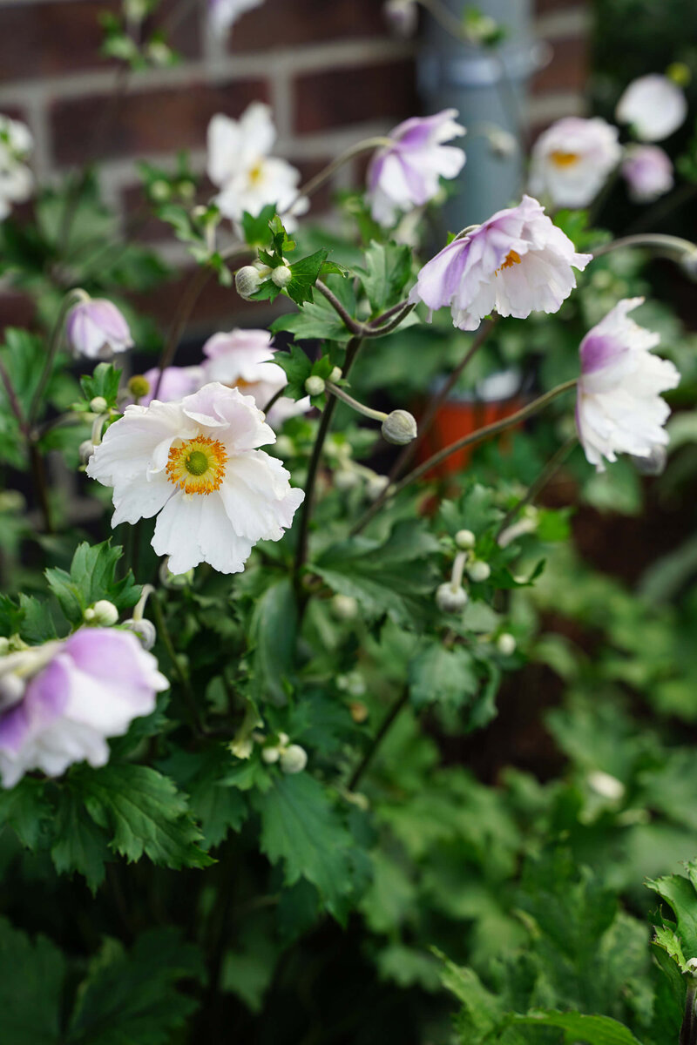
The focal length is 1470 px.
**Question:** I'd like the distance from the camera to the serrated green leaf near (307, 836).
A) 0.167 meters
B) 0.540 meters
C) 0.300 meters
D) 0.093 meters
**Answer:** B

**Question:** Please check if the white anemone flower near (198, 477)'s width goes beyond 0.1 meters.
A) No
B) Yes
**Answer:** A

**Question:** What's the actual width across the hairy stem near (466, 443)?
**Answer:** 0.003 meters.

